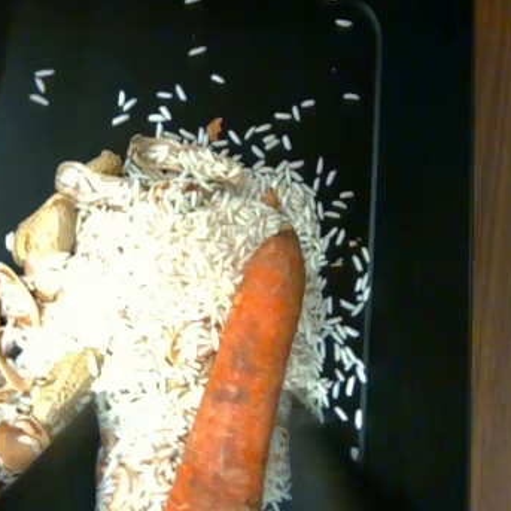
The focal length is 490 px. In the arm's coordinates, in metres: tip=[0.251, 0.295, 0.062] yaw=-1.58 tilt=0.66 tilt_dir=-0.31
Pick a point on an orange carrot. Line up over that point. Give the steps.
Orange carrot: pixel (245, 368)
Where the gripper would land: (155, 384)
Gap right in the picture ≈ 0.025 m
Gap up in the picture ≈ 0.005 m
Picture right, in the arm's axes = (cos(yaw), sin(yaw)) = (cos(-1.58), sin(-1.58)) = (-0.009, -1.000)
Picture up, in the arm's axes = (-sin(yaw), cos(yaw)) = (1.000, -0.009)
Move = gap right * picture right + gap up * picture up = 0.025 * (-0.009, -1.000) + 0.005 * (1.000, -0.009) = (0.005, -0.025) m
Target = tip + move = (0.251, 0.295) + (0.005, -0.025) = (0.256, 0.270) m
Distance to move = sqrt(0.005^2 + (-0.025)^2) = 0.025 m
Lined up before the move (within 0.02 m)? 0.025 >= 0.02, so no
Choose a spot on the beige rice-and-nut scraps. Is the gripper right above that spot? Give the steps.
Beige rice-and-nut scraps: pixel (124, 289)
Where the gripper would land: (155, 384)
Gap right in the picture ≈ -0.009 m
Gap up in the picture ≈ 0.028 m
Picture right, in the arm's axes = (cos(yaw), sin(yaw)) = (cos(-1.58), sin(-1.58)) = (-0.009, -1.000)
Picture up, in the arm's axes = (-sin(yaw), cos(yaw)) = (1.000, -0.009)
Move = gap right * picture right + gap up * picture up = -0.009 * (-0.009, -1.000) + 0.028 * (1.000, -0.009) = (0.028, 0.009) m
Target = tip + move = (0.251, 0.295) + (0.028, 0.009) = (0.279, 0.304) m
Distance to move = sqrt(0.028^2 + 0.009^2) = 0.029 m
Lined up (within 0.02 m)? 0.029 >= 0.02, so no
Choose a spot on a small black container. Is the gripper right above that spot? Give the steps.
Small black container: pixel (420, 198)
Where the gripper would land: (155, 384)
Gap right in the picture ≈ 0.094 m
Gap up in the picture ≈ 0.063 m
Picture right, in the arm's axes = (cos(yaw), sin(yaw)) = (cos(-1.58), sin(-1.58)) = (-0.009, -1.000)
Picture up, in the arm's axes = (-sin(yaw), cos(yaw)) = (1.000, -0.009)
Move = gap right * picture right + gap up * picture up = 0.094 * (-0.009, -1.000) + 0.063 * (1.000, -0.009) = (0.062, -0.095) m
Target = tip + move = (0.251, 0.295) + (0.062, -0.095) = (0.313, 0.200) m
Distance to move = sqrt(0.062^2 + (-0.095)^2) = 0.113 m
Lined up (within 0.02 m)? 0.113 >= 0.02, so no
